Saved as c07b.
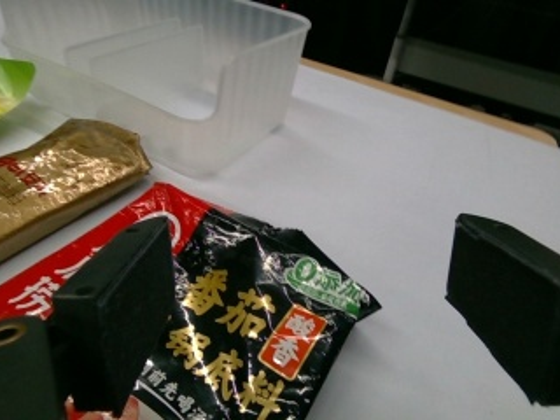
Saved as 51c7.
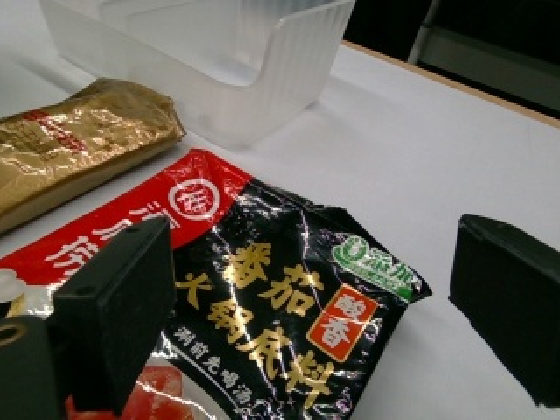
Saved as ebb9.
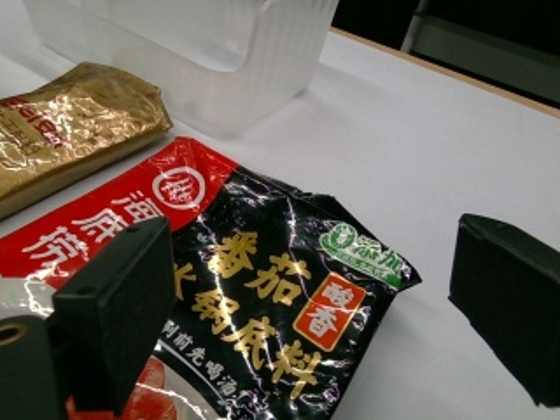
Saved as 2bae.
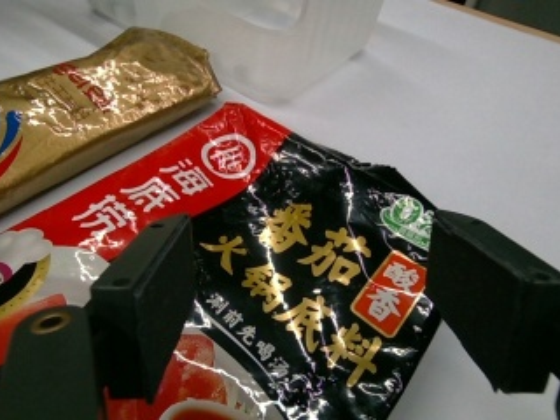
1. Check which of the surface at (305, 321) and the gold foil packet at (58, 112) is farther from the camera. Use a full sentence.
Of the surface at (305, 321) and the gold foil packet at (58, 112), the one with the larger depth is the gold foil packet at (58, 112).
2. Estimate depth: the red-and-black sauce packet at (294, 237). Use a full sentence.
The red-and-black sauce packet at (294, 237) sits 15.5 centimeters from the camera.
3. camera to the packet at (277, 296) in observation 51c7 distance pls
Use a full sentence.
The range from the camera to the packet at (277, 296) in observation 51c7 is 16.2 centimeters.
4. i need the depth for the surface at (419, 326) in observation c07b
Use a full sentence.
The camera depth at the surface at (419, 326) in observation c07b is 21.6 centimeters.
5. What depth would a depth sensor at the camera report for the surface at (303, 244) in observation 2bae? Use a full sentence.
As far as I can tell, the surface at (303, 244) in observation 2bae is 15.2 centimeters from the camera.
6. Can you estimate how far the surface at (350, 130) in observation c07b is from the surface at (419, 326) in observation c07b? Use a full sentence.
The estimated distance from the surface at (350, 130) in observation c07b to the surface at (419, 326) in observation c07b is 21.1 centimeters.
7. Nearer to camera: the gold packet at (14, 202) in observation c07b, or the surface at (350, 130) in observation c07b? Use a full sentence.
The gold packet at (14, 202) in observation c07b and the surface at (350, 130) in observation c07b differ in depth, and the closer of them is the gold packet at (14, 202) in observation c07b.
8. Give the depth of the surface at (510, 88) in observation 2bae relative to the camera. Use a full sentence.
The range from the camera to the surface at (510, 88) in observation 2bae is 29.6 centimeters.
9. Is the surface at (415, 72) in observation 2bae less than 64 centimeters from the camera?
yes
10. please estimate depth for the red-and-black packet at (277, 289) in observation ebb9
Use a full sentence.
The photo places the red-and-black packet at (277, 289) in observation ebb9 at a depth of 15.7 centimeters.
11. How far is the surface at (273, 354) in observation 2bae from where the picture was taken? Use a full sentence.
The camera sees the surface at (273, 354) in observation 2bae at a depth of 12.7 centimeters.
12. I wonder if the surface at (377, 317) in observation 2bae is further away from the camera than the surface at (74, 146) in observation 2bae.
no
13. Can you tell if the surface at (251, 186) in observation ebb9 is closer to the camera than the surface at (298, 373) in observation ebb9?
no
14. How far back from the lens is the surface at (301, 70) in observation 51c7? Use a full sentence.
The surface at (301, 70) in observation 51c7 has a depth from the camera of 27.4 centimeters.
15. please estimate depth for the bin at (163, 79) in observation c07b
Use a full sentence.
The z-distance from the camera to the bin at (163, 79) in observation c07b is 34.3 centimeters.
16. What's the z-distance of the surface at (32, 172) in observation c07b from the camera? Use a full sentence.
Seen from the camera, the surface at (32, 172) in observation c07b lies at a depth of 22.8 centimeters.
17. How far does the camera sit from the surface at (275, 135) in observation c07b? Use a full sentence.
The depth of the surface at (275, 135) in observation c07b is 34.6 centimeters.
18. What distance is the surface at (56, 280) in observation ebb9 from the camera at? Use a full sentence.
The distance from the camera to the surface at (56, 280) in observation ebb9 is 13.7 centimeters.
